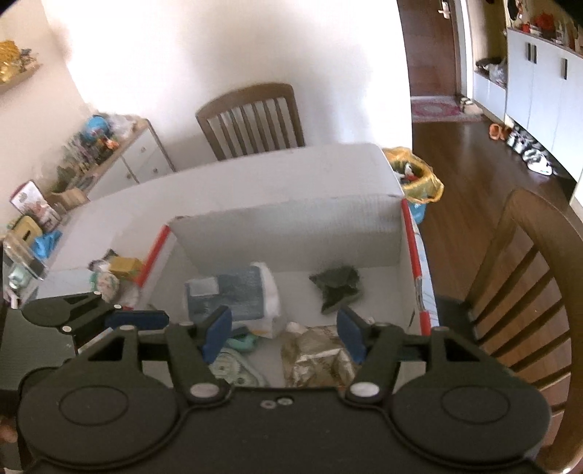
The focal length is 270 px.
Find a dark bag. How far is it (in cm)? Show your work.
Location: (337, 288)
Endpoints: (321, 293), (359, 280)
Span in pixels = sqrt((359 - 321)^2 + (293 - 280)^2) = 40 px
True span: about 4.7 cm
Depth = focal length * true span / span in pixels = 270 * 4.7 / 40 = 31.7 cm
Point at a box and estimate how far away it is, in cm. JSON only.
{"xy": [291, 222], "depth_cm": 29.2}
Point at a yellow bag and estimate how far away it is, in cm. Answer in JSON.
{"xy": [422, 181], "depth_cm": 107.3}
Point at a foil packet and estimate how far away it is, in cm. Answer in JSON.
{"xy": [316, 357], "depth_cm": 21.9}
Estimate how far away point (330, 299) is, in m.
0.297
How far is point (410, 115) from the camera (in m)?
1.097
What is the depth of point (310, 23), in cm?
82.8
